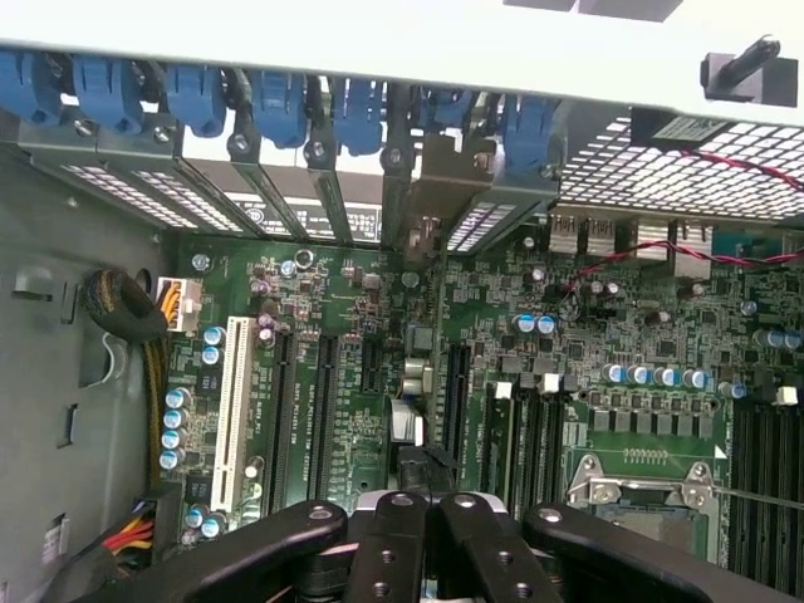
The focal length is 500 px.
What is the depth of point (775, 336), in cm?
23.8
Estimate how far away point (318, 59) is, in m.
0.089
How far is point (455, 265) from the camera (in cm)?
24.1
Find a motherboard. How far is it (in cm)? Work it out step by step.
Pixel: (587, 392)
Edges: (170, 379), (791, 402)
Size in the image = √((791 - 170)² + (402 - 379)²) = 621 px
Real size ≈ 28.9 cm
Distance = focal length · real size / size in the image = 500 · 28.9 / 621 = 23.3 cm
